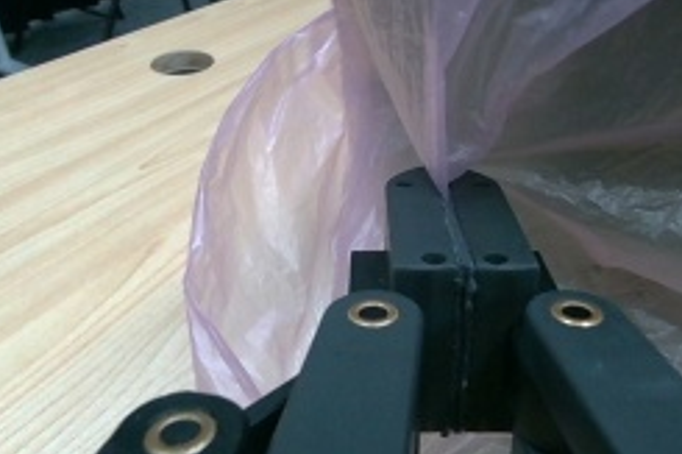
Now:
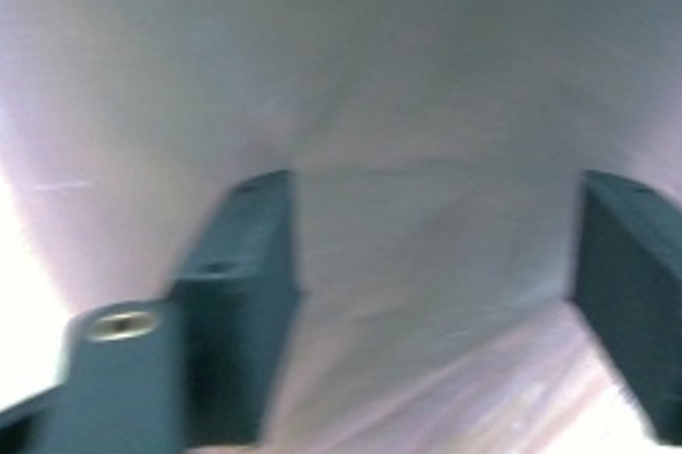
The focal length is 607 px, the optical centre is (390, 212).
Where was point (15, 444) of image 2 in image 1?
on the gripper
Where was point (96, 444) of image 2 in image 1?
on the gripper
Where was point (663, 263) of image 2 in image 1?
on the gripper
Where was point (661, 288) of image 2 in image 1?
on the gripper
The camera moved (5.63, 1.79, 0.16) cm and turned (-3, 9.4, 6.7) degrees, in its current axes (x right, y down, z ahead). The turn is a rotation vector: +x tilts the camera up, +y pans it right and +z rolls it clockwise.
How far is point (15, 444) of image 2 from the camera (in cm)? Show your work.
Match in image 1: it moves with the camera, so can't triangulate
Depth by eye ≈ 6.5 cm
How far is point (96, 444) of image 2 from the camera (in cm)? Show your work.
Match in image 1: it moves with the camera, so can't triangulate
Depth by eye ≈ 5.5 cm
